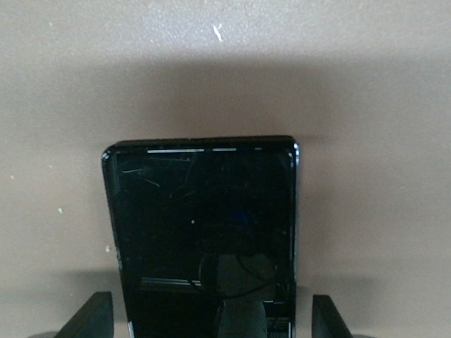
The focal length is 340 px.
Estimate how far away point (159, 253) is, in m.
0.13
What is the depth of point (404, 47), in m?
0.12
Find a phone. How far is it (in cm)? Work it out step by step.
Pixel: (204, 208)
Endpoints: (118, 262), (295, 262)
Span in the image = 295 - 118 = 177 px
Actual span ≈ 6.9 cm
Distance from the camera = focal length * actual span / span in the image = 340 * 6.9 / 177 = 13.3 cm
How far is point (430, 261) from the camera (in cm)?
14.1
